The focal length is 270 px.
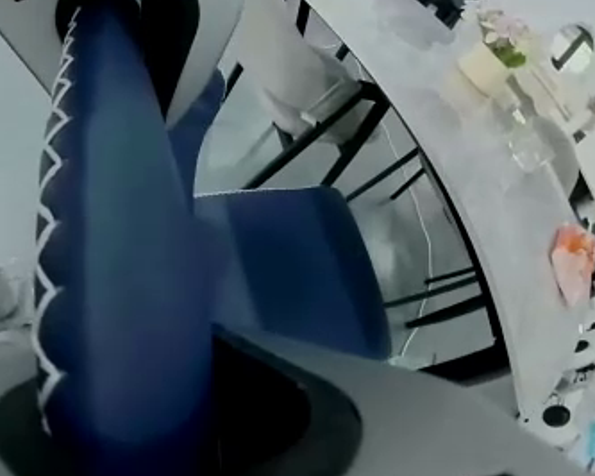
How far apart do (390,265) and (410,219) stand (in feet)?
1.064

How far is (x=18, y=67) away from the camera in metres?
0.651

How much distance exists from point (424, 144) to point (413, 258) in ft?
3.950

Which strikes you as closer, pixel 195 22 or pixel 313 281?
pixel 195 22

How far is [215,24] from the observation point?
0.277ft

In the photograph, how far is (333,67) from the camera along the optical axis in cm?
48.8

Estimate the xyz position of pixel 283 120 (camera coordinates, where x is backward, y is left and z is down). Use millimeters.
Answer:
(-636, 21, -281)

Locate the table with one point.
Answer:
[458, 151]

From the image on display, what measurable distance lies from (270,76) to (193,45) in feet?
1.612

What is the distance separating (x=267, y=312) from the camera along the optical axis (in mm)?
458

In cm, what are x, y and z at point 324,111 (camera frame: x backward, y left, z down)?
(-55.2, -6.9, -25.6)

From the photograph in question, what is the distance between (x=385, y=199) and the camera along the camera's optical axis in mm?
1439

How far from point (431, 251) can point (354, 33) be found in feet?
4.432

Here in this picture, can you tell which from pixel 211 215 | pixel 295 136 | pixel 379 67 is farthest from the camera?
pixel 295 136

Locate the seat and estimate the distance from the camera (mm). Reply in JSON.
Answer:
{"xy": [306, 265], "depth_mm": 531}

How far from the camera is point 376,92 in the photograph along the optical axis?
549 millimetres

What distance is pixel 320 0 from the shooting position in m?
0.388

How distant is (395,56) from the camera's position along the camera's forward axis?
0.396m

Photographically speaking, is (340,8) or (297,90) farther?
(297,90)
